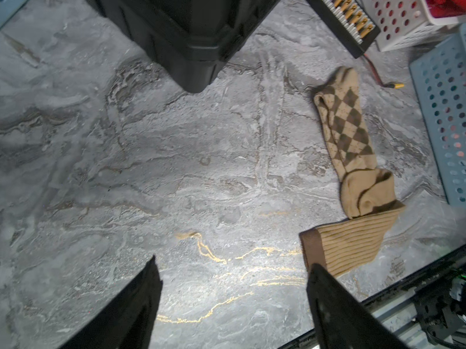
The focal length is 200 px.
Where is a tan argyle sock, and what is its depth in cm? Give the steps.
Position in the image: (337, 101)
Opposite edges: (333, 78), (354, 169)
Size in pixels = √((354 - 333)² + (169 - 78)²) = 93 px
Real size ≈ 14.5 cm
Depth = focal length · real size / size in pixels = 200 · 14.5 / 93 = 31.2 cm
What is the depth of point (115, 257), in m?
0.23
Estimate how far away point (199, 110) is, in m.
0.27
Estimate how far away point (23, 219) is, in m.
0.21
